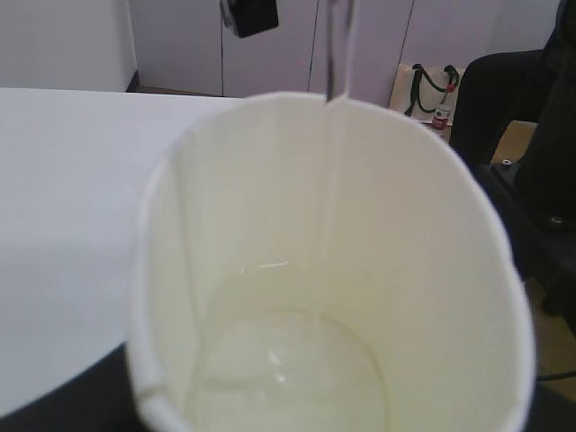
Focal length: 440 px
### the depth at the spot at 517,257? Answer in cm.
Approximately 28.9 centimeters

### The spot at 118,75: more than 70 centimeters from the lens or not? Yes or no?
Yes

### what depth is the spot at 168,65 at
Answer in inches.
Approximately 70.3 inches

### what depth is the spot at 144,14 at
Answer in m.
Approximately 1.673 meters

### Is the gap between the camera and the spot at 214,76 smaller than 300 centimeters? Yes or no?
Yes

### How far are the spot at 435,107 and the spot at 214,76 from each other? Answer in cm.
Approximately 94.7 centimeters

